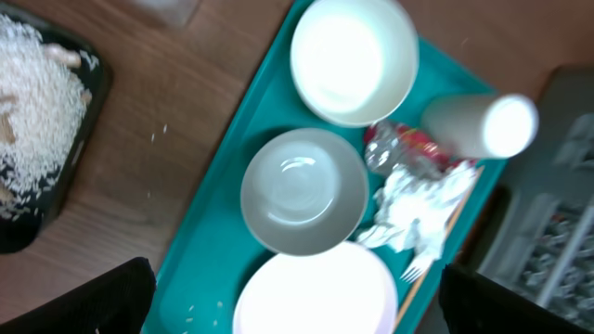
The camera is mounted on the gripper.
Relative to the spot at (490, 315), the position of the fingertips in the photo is higher.
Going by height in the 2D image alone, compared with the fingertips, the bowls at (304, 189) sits higher.
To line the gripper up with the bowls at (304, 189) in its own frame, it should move 1 cm to the right and 9 cm down.
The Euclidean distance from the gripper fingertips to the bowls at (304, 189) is 23 cm.
